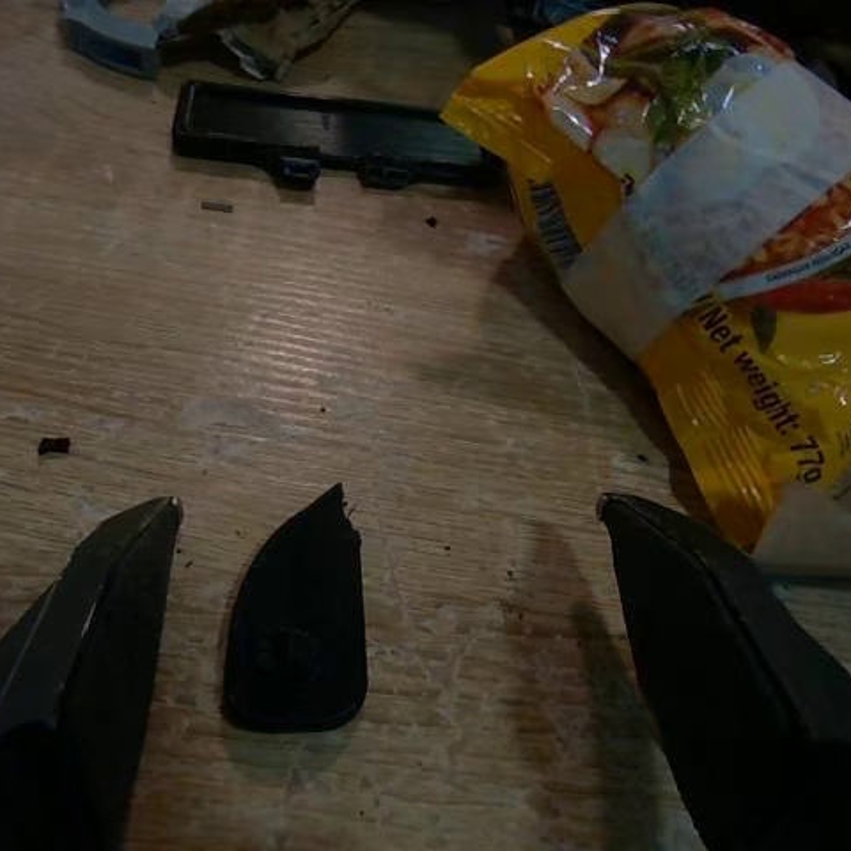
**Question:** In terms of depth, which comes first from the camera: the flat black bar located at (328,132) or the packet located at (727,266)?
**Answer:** The packet

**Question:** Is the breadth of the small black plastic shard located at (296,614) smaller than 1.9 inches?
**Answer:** Yes

